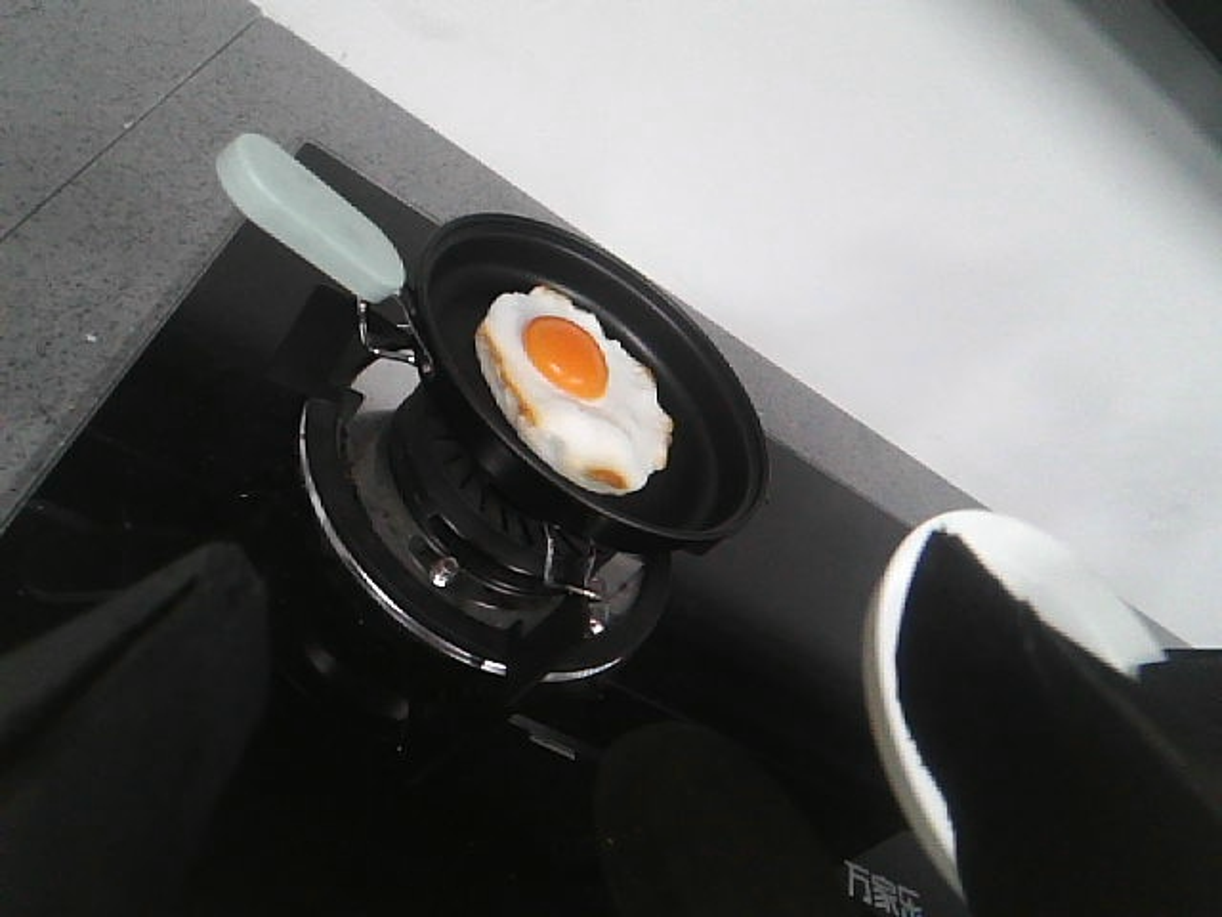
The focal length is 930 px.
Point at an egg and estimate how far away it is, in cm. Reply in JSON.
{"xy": [566, 383], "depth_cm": 36.8}
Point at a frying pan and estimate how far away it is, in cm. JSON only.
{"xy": [697, 501], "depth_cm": 38.2}
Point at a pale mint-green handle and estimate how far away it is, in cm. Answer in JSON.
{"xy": [273, 190], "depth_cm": 26.1}
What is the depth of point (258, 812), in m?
0.269
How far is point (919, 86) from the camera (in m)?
0.551
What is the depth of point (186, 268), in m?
0.390
